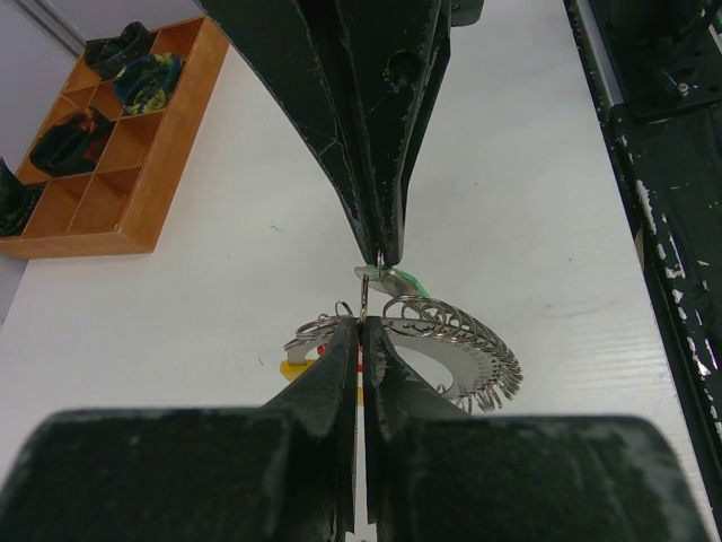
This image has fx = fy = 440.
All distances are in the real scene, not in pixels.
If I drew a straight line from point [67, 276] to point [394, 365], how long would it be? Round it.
approx. 0.58 meters

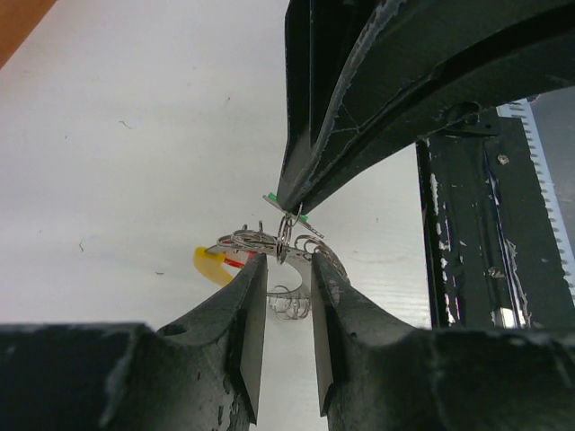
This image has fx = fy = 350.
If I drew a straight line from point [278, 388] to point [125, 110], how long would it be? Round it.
approx. 0.31 meters

